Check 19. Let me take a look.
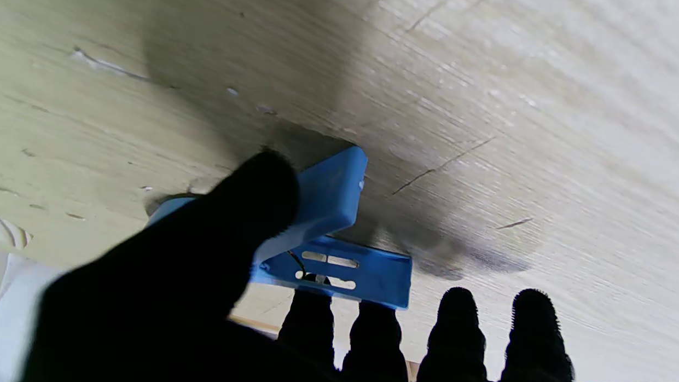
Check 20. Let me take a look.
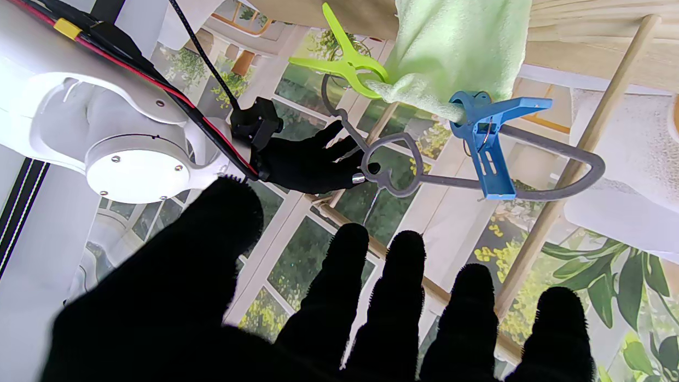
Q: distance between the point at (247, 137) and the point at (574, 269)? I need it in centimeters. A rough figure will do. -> The estimated distance from the point at (574, 269) to the point at (247, 137) is 49 cm.
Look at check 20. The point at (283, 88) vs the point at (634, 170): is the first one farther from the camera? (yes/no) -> Yes
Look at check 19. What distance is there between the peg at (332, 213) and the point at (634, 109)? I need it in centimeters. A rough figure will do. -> distance from the peg at (332, 213) to the point at (634, 109) is roughly 9 cm
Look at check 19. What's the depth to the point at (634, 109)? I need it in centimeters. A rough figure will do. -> The camera sees the point at (634, 109) at a depth of 7 cm.
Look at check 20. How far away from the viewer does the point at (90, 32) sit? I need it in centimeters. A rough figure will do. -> Measured from the camera, the point at (90, 32) is 24 cm away.
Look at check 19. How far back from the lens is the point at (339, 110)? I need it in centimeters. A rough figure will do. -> The camera sees the point at (339, 110) at a depth of 9 cm.
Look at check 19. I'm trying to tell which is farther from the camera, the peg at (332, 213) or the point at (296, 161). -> Measured from the camera, the farther of the peg at (332, 213) and the point at (296, 161) is the point at (296, 161).
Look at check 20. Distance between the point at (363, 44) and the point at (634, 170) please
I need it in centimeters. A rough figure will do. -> The vector from the point at (363, 44) to the point at (634, 170) has a length of 56 cm.
